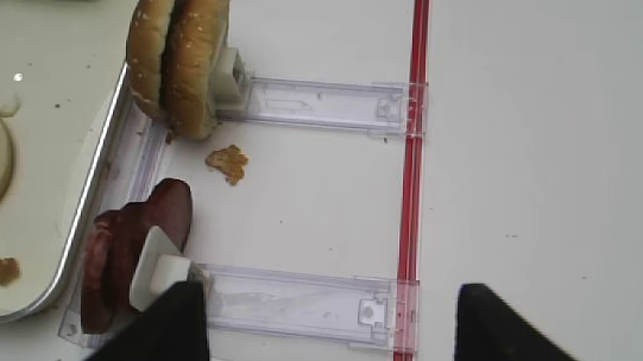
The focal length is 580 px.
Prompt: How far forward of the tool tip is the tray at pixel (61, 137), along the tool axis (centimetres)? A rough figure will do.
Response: 25 cm

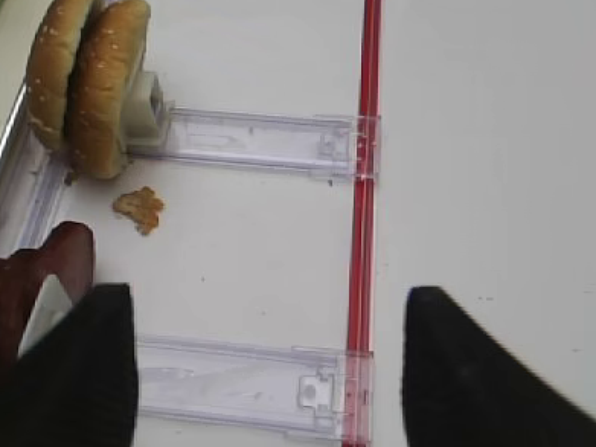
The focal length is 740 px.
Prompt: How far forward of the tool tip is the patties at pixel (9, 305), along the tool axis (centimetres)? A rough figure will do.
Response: 15 cm

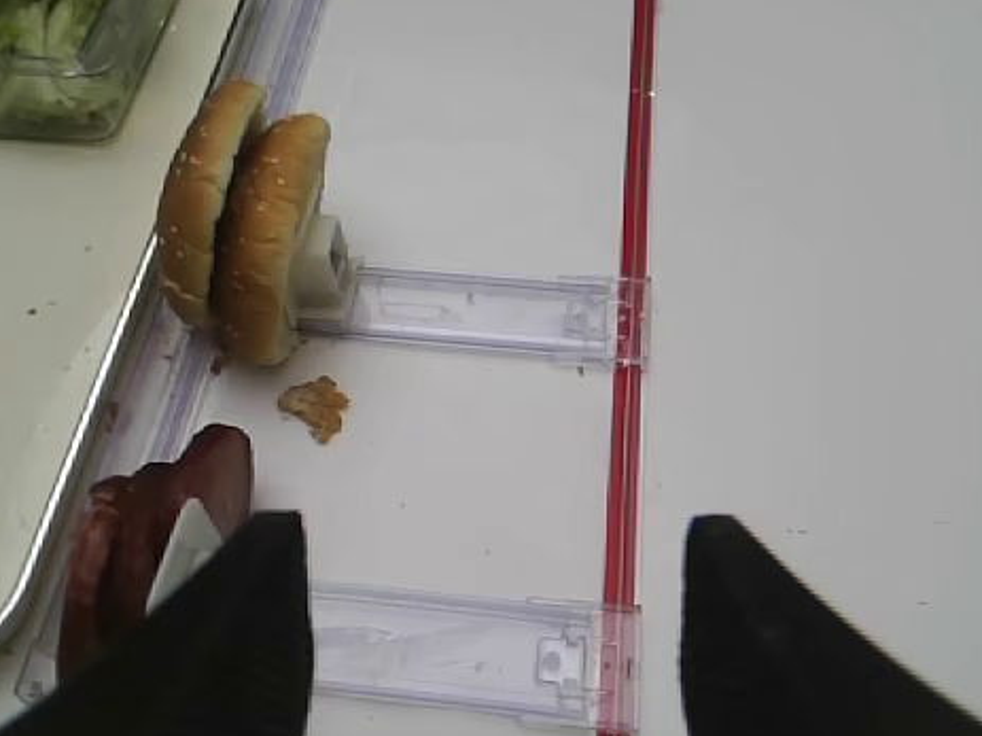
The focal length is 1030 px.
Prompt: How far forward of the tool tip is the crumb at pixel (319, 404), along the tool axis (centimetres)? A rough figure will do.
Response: 24 cm

